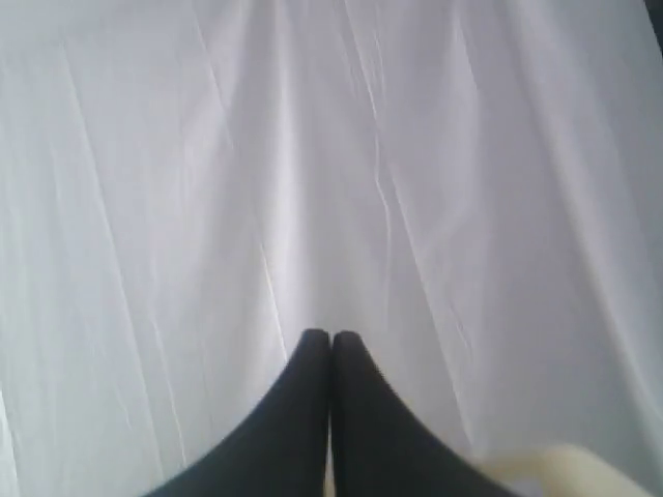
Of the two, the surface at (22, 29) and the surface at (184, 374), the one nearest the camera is the surface at (184, 374).
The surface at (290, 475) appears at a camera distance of 5.9 cm.
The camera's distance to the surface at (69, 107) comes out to 40.0 cm.
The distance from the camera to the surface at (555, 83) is 34.7 cm.
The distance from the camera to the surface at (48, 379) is 37.5 cm.
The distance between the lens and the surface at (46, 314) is 38.2 cm.
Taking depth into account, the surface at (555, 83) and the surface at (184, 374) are 32.4 cm apart.
